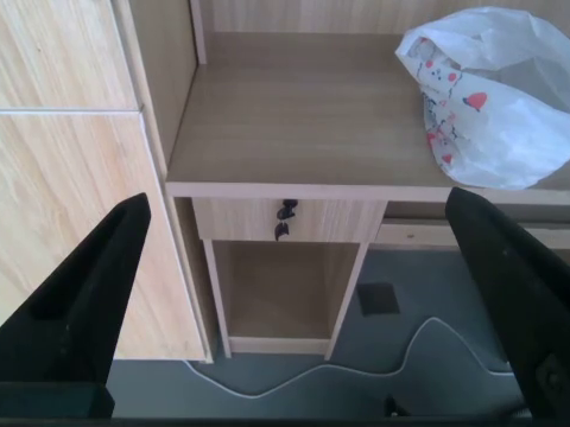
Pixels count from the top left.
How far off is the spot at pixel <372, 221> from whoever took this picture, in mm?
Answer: 598 millimetres
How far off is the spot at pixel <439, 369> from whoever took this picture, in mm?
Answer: 1020 millimetres
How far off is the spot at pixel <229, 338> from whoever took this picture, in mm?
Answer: 930 millimetres
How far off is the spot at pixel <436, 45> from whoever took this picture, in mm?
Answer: 645 millimetres
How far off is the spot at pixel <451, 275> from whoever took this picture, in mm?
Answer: 1187 millimetres
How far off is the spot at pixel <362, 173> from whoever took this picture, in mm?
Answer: 541 millimetres
